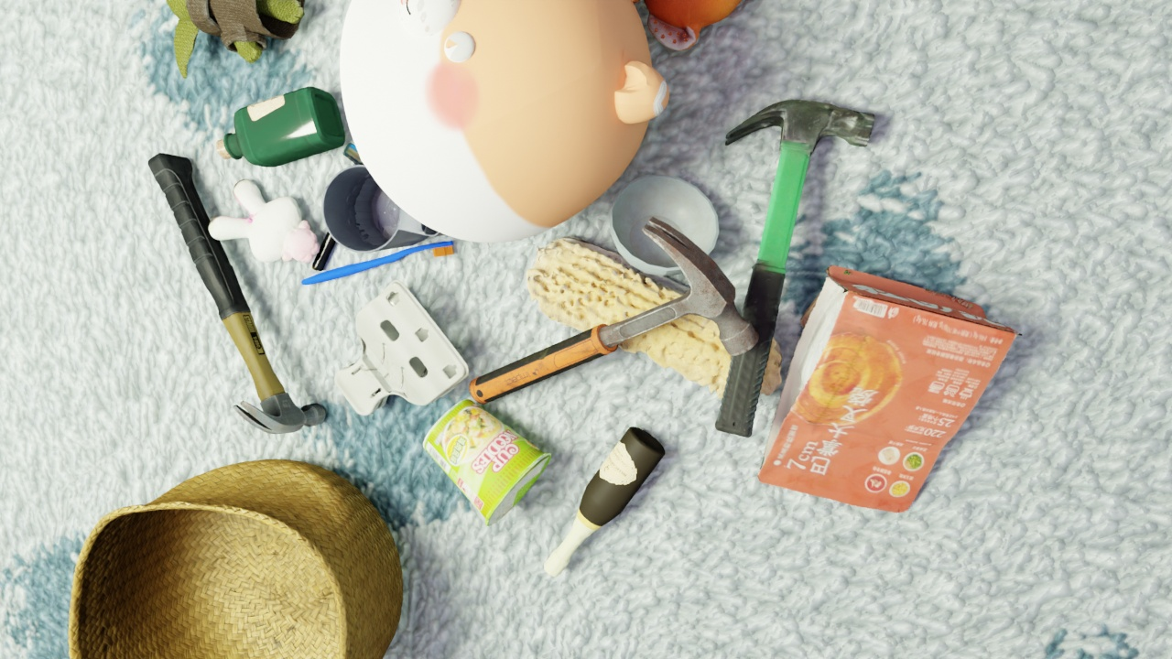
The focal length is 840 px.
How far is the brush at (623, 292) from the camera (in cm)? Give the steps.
Edges: (531, 265), (781, 379)
True span across the line of sight ≈ 27.3 cm
Span in the image = √((781 − 531)² + (379 − 265)²) = 275 px
Depth = focal length × true span ÷ span in the image = 840 × 27.3 ÷ 275 = 83.4 cm
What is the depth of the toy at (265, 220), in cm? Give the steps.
Edges: (218, 216), (311, 262)
True span across the line of sight ≈ 11.3 cm
Span in the image = √((311 − 218)² + (262 − 216)²) = 104 px
Depth = focal length × true span ÷ span in the image = 840 × 11.3 ÷ 104 = 91.3 cm
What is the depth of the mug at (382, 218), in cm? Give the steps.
Edges: (340, 172), (419, 242)
True span across the line of sight ≈ 10.6 cm
Span in the image = √((419 − 340)² + (242 − 172)²) = 106 px
Depth = focal length × true span ÷ span in the image = 840 × 10.6 ÷ 106 = 84.0 cm
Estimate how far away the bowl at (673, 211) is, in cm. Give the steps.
Edges: (611, 225), (719, 225)
True span across the line of sight ≈ 10.5 cm
Span in the image = 719 − 611 = 108 px
Depth = focal length × true span ÷ span in the image = 840 × 10.5 ÷ 108 = 81.7 cm
